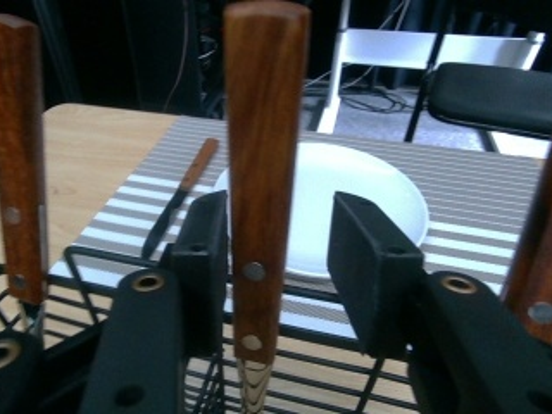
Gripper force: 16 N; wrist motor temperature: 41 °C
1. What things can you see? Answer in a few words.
Wooden-handled utensils, plate, placemat, wire rack, black chair
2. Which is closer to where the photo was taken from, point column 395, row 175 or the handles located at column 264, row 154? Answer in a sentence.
That's the handles located at column 264, row 154.
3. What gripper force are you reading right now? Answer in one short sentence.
My gripper force reading is 16 N.
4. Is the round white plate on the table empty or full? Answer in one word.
Empty
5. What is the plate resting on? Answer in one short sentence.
It is resting on a grey and white striped placemat on a wooden table.
